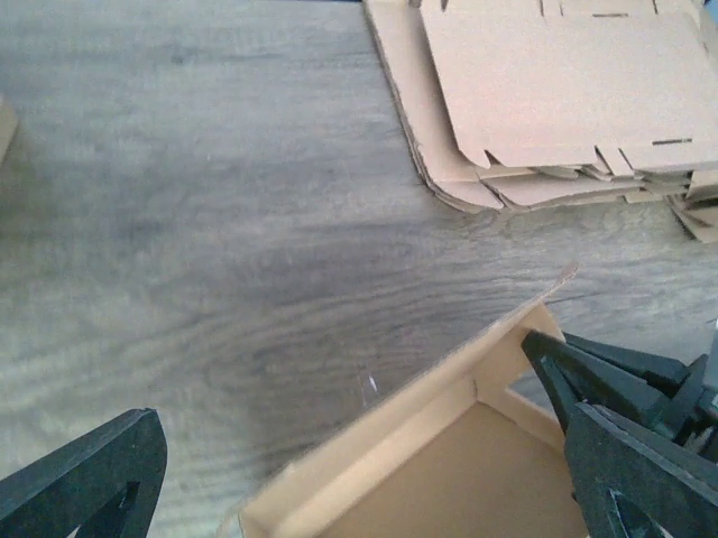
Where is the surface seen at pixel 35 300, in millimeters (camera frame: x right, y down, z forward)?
(-245, 21, 324)

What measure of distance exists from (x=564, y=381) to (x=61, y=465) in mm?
256

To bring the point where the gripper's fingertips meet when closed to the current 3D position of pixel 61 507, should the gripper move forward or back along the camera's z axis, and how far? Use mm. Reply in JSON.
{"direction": "back", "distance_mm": 31}

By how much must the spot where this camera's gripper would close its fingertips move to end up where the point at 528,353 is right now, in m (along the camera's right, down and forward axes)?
(0.102, 0.015, 0.176)

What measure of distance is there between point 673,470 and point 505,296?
36.4 centimetres

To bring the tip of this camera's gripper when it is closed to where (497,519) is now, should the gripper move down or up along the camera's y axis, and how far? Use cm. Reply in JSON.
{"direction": "down", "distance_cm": 11.8}

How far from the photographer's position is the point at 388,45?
1.619 feet

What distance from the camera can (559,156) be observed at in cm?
45.3

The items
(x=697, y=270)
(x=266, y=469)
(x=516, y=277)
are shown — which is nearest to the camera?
(x=266, y=469)

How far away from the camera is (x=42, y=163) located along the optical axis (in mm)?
364

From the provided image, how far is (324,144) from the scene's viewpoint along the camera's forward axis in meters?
0.436

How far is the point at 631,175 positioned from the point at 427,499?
1.258 feet

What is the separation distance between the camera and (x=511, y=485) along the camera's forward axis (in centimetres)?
28.5

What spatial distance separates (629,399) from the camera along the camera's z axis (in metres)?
0.215

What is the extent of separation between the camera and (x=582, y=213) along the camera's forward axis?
1.566 feet

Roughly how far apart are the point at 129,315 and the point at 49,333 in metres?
0.054

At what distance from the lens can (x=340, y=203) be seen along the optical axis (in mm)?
414

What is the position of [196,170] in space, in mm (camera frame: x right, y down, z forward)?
(-150, -92, 394)

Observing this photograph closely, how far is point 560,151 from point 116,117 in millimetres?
435

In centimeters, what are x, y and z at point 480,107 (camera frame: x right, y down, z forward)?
(12.4, -17.6, 46.4)

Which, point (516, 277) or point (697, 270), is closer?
point (516, 277)

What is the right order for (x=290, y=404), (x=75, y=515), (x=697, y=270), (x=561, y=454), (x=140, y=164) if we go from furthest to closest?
(x=697, y=270) > (x=140, y=164) > (x=290, y=404) > (x=561, y=454) > (x=75, y=515)

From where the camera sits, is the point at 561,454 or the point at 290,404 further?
the point at 290,404

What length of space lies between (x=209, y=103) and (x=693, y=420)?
444 millimetres

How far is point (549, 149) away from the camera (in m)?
0.456

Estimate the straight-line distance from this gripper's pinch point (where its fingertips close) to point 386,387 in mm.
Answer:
271

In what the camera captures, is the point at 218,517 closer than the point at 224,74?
Yes
